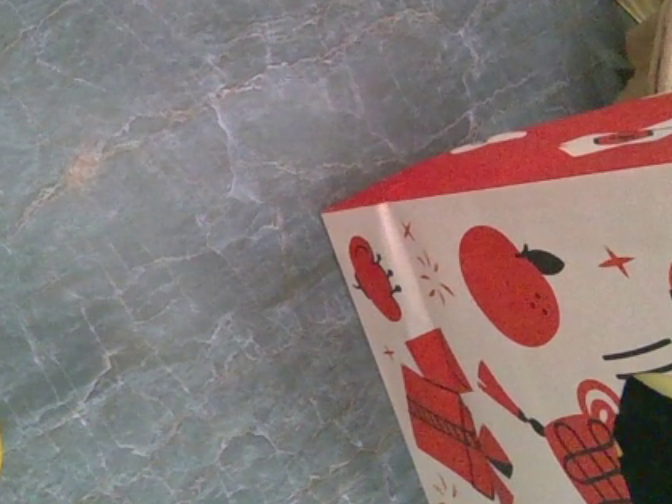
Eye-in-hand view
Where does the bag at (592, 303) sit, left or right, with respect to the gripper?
right
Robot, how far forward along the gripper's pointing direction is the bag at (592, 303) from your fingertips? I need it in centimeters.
6.1
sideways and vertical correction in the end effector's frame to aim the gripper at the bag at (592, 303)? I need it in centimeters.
right: 7.3 and down: 2.7
